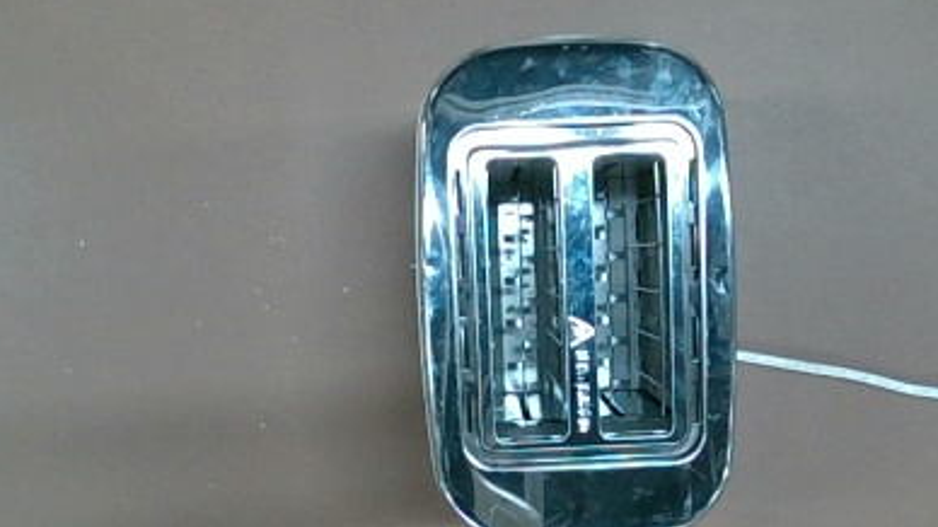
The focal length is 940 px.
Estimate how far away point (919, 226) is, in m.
0.629
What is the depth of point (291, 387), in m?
0.643
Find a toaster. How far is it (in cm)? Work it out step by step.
Pixel: (571, 184)
Endpoints: (419, 302), (733, 302)
Apparent size = 733 - 419 = 314 px
Real size: about 15.4 cm
Distance = focal length * real size / apparent size = 940 * 15.4 / 314 = 46.1 cm
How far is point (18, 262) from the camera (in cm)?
63.5
